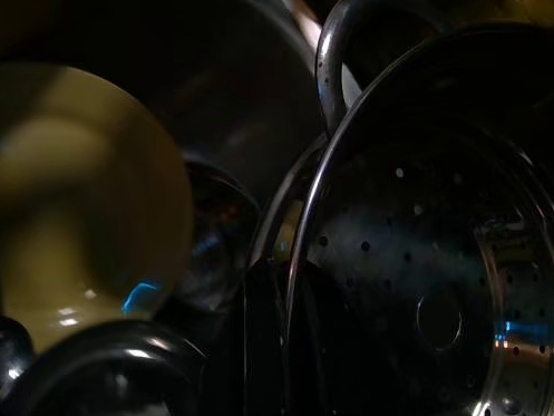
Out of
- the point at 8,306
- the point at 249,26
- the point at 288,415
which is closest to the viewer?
the point at 288,415

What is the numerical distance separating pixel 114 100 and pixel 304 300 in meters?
0.26

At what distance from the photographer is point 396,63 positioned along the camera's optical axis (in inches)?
4.40

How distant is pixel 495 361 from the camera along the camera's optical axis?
0.20m

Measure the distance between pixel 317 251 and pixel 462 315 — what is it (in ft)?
0.25

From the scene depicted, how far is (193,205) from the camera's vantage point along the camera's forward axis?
0.34 meters

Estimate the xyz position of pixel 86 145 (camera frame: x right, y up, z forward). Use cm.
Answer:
(-12.8, 4.2, 29.5)

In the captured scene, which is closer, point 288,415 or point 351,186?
point 288,415

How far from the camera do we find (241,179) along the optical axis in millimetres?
430

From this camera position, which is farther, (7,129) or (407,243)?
(7,129)

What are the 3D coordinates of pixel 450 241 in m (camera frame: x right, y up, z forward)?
(0.070, -0.014, 0.187)

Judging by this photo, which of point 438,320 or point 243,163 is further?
point 243,163

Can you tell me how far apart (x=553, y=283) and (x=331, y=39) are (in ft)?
0.48

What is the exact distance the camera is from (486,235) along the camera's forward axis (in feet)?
0.64

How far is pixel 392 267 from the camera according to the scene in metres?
0.18

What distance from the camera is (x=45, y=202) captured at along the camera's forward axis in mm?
286

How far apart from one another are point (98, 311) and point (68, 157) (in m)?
0.10

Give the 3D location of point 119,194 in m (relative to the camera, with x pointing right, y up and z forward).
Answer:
(-0.111, 0.009, 0.310)

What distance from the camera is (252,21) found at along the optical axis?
0.36 metres

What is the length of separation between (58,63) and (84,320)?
6.81 inches

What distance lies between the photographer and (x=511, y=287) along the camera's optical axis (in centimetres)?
19.9

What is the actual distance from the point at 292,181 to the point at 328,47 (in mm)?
38

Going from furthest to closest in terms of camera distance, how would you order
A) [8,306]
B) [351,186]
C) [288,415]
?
[8,306] → [351,186] → [288,415]
